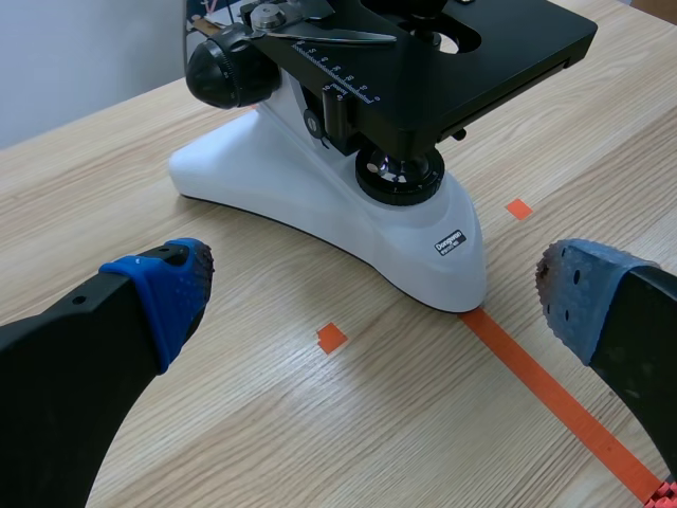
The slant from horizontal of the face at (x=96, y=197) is 0°.
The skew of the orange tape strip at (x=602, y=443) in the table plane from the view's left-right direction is 53°.
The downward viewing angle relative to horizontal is 56°.
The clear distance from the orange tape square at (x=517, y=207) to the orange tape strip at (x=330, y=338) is 0.198 meters.
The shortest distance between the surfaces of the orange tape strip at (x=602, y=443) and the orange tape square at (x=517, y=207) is 0.109 meters.
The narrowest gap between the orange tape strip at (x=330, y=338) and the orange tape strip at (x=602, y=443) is 0.092 meters.
